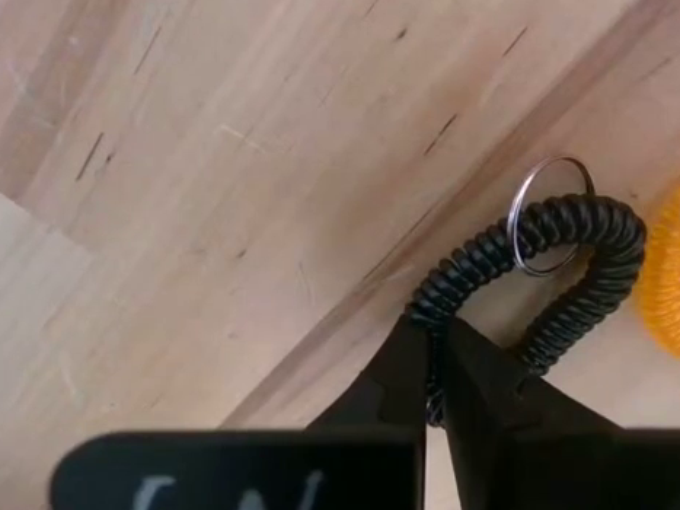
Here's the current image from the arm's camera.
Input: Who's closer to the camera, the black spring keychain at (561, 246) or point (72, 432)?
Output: The black spring keychain at (561, 246)
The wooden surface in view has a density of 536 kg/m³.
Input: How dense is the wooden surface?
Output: The wooden surface has a density of 536 kg/m³.
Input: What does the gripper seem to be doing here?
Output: Grasping a black coiled keychain
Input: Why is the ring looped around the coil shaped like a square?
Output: The ring looped around the coil is actually round, not square.
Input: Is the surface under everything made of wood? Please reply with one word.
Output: Yes
